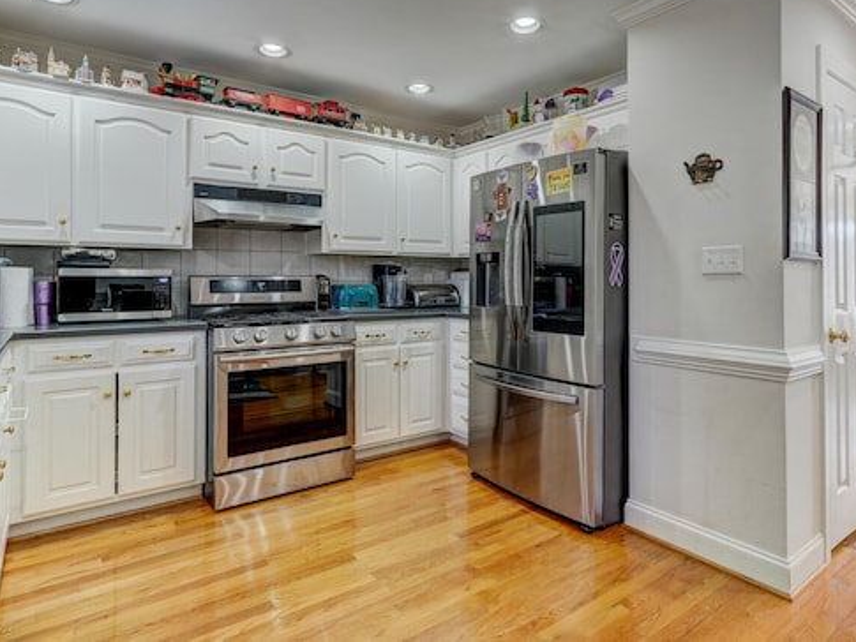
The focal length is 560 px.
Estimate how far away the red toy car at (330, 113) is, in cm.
372.9
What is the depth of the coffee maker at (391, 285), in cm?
413.7
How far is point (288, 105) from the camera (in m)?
3.518
